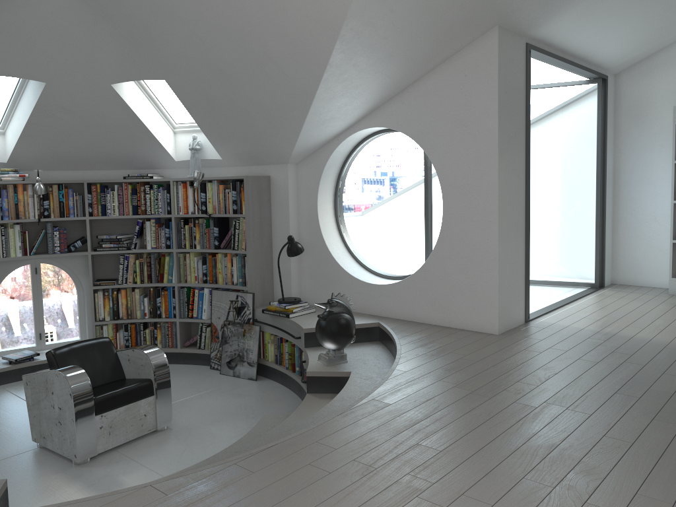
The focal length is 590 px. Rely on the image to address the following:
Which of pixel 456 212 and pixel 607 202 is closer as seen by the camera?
pixel 456 212

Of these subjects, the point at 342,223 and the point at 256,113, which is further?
the point at 342,223

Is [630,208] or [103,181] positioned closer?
[103,181]

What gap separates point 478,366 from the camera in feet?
12.9

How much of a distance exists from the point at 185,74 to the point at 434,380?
333 cm

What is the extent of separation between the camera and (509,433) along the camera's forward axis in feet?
9.42

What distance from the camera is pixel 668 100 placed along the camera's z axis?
6476mm

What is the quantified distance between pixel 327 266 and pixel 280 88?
1.95 metres

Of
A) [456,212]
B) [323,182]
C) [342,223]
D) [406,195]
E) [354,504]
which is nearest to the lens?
[354,504]

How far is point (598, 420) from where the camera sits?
301cm

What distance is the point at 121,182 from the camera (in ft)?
21.7

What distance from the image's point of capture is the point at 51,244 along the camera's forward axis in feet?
20.2

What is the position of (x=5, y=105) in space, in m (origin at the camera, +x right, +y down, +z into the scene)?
(-9.78, -3.84, 17.22)

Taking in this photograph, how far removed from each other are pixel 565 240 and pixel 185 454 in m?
25.8

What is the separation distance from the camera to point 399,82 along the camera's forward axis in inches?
196

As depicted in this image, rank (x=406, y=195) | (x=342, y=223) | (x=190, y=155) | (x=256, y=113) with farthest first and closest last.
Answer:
(x=406, y=195), (x=342, y=223), (x=190, y=155), (x=256, y=113)

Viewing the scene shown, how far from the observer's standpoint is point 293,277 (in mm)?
6127

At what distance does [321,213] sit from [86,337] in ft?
10.5

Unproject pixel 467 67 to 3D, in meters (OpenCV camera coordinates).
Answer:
(1.05, -1.37, 4.75)

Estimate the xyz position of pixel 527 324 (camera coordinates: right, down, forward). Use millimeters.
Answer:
(1641, 768, 5077)

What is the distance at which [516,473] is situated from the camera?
97.5 inches

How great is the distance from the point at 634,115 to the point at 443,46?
3.33m

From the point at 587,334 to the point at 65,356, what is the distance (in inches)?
163
